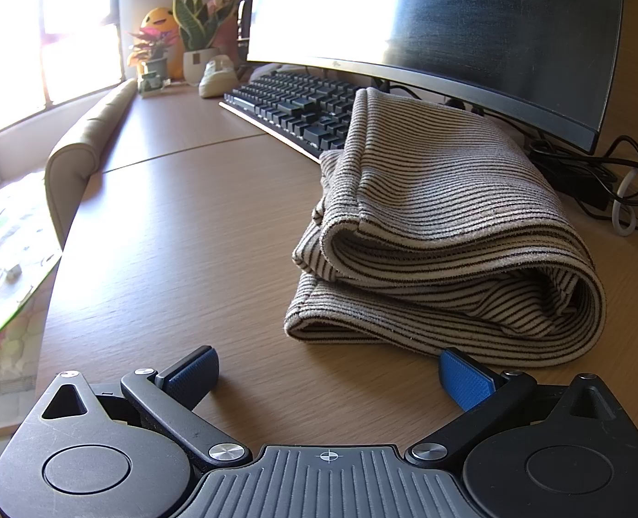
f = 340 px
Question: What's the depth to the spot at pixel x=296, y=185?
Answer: 30.5 cm

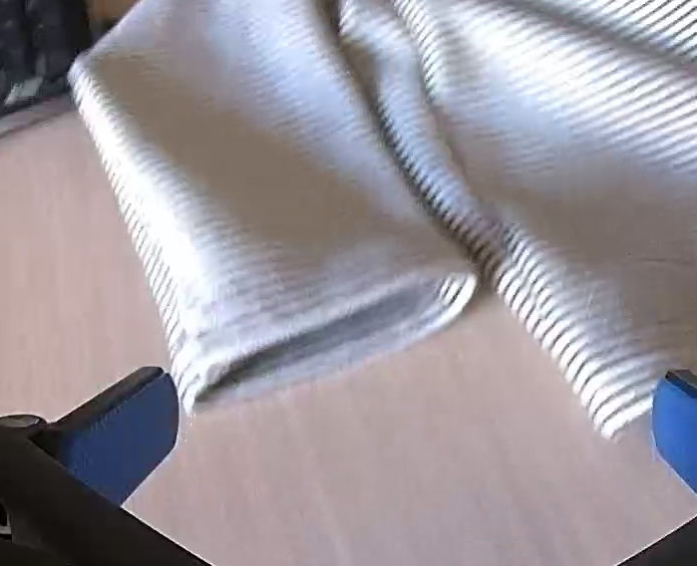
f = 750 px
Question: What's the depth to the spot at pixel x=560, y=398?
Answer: 19.1 cm

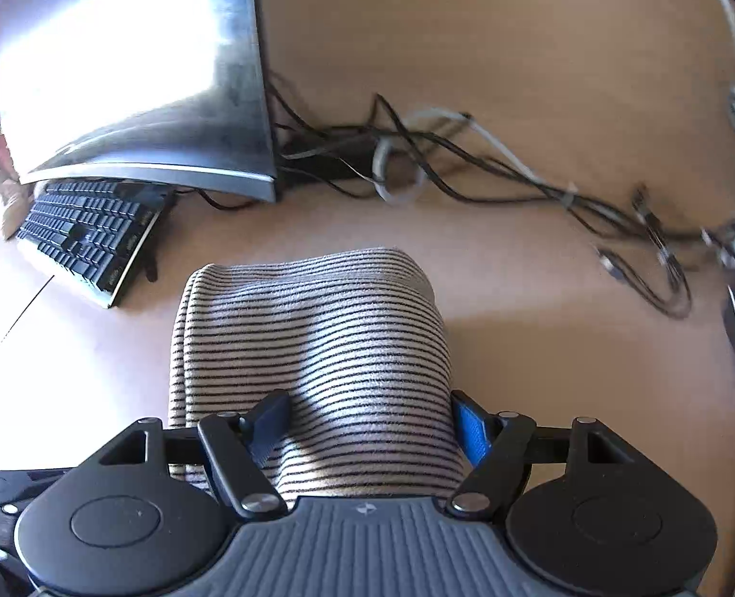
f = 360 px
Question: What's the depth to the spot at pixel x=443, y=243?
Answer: 27.6 cm

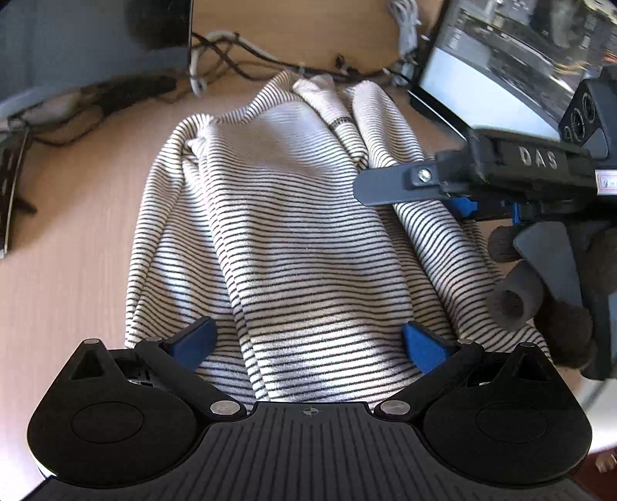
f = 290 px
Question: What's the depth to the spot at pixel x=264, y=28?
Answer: 31.7 cm

